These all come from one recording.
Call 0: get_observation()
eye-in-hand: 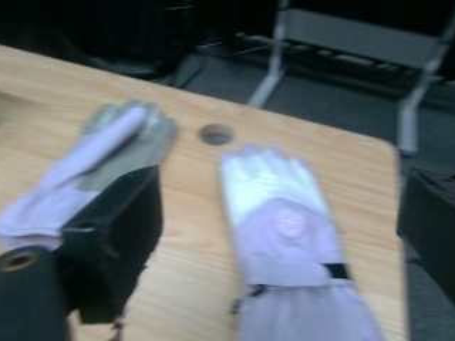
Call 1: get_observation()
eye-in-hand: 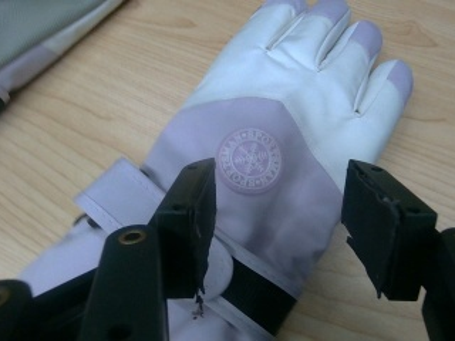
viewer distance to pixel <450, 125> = 0.2 meters.
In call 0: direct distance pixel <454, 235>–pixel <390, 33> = 1.6 meters.
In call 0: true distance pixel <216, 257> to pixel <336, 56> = 2.0 meters.
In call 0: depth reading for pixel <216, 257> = 0.3 meters.
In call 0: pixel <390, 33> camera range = 1.4 meters.
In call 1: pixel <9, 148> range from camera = 0.2 meters.
